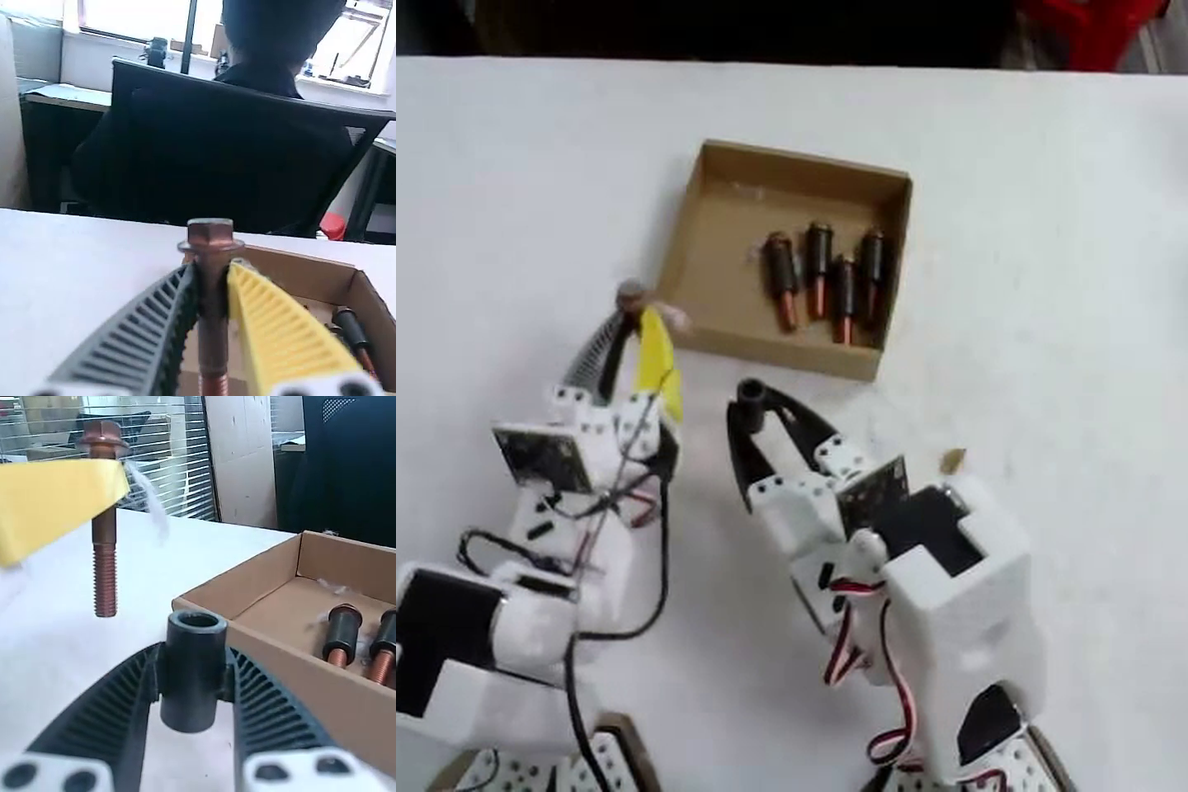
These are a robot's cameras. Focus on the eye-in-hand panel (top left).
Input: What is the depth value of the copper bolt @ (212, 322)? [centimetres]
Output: 12.1 centimetres
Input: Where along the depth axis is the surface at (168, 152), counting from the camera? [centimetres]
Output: 60.9 centimetres
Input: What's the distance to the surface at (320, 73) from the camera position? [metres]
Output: 2.018 metres
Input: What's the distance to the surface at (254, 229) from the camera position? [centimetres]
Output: 69.3 centimetres
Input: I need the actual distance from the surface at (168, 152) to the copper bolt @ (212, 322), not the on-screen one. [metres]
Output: 0.504 metres
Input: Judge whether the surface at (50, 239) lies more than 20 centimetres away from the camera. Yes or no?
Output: yes
